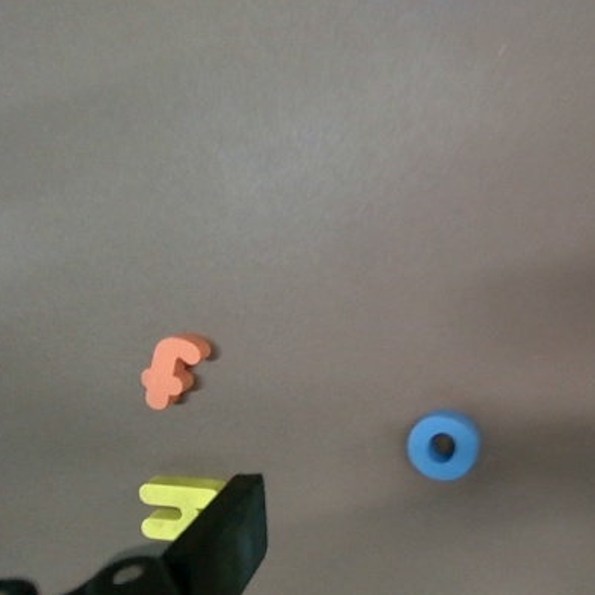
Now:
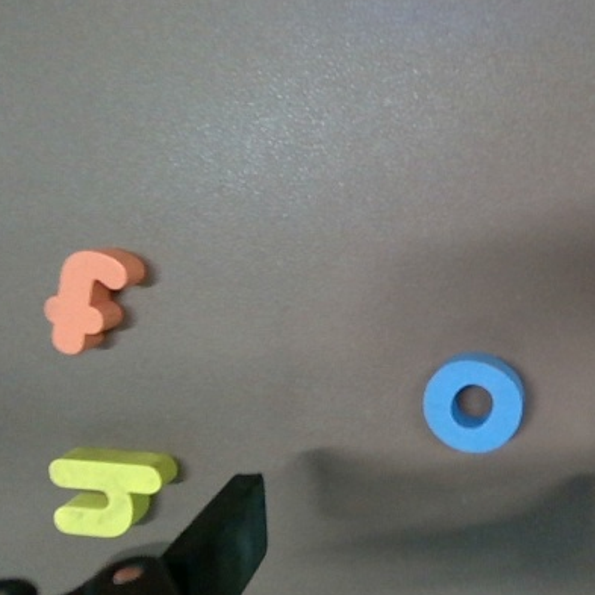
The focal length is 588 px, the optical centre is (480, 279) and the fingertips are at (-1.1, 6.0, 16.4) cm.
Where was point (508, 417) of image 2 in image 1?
[468, 454]
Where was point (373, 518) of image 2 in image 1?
[370, 531]
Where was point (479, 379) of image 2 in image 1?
[446, 429]
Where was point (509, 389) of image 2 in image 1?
[468, 435]
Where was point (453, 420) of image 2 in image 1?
[429, 457]
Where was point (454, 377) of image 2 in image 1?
[429, 428]
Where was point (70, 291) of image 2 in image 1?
[159, 365]
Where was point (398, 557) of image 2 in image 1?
[391, 571]
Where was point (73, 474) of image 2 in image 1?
[156, 495]
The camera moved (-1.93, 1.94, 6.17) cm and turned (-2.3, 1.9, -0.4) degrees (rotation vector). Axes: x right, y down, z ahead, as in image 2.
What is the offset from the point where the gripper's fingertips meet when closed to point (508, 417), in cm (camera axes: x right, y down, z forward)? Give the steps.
Match in image 1: (468, 454)
Lens distortion: small
With the camera's turn undone = (468, 454) rotated by (2.3, -1.9, 0.4) degrees = (448, 429)
Disparity in x = 448 − 508 = -60 px
Pixels from centre = 448 − 480 = -32 px
Depth = (focal length × move right − pixels from centre × move ahead) / disparity = (588 × (-1.93) − (-32) × 6.17) / (-60) = (-1134.84 − (-197.44)) / (-60) = -937.4 / (-60) = 15.6 cm
Right of the camera = (x − centre x) × depth / focal length = (508 − 480) × 15.6 / 588 = 0.7 cm
Down from the camera = (y − centre y) × depth / focal length = (417 − 279) × 15.6 / 588 = 3.7 cm
From the fingertips = (right, down, depth) − fingertips = (0.7, 3.7, 15.6) − (-1.1, 6.0, 16.4) = (1.8, -2.3, -0.8) cm
Between the fingers? no
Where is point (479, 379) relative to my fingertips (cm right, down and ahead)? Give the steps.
Match in image 1: (446, 429)
Lens distortion: small
With the camera's turn undone = (446, 429) rotated by (2.3, -1.9, 0.4) degrees = (426, 404)
Disparity in x = 426 − 479 = -53 px
Pixels from centre = 426 − 480 = -54 px
Depth = (focal length × move right − pixels from centre × move ahead) / disparity = (588 × (-1.93) − (-54) × 6.17) / (-53) = (-1134.84 − (-333.18)) / (-53) = -801.66 / (-53) = 15.1 cm
Right of the camera = (x − centre x) × depth / focal length = (479 − 480) × 15.1 / 588 = 0.0 cm
Down from the camera = (y − centre y) × depth / focal length = (379 − 279) × 15.1 / 588 = 2.6 cm
From the fingertips = (right, down, depth) − fingertips = (0.0, 2.6, 15.1) − (-1.1, 6.0, 16.4) = (1.1, -3.4, -1.3) cm
Between the fingers? no
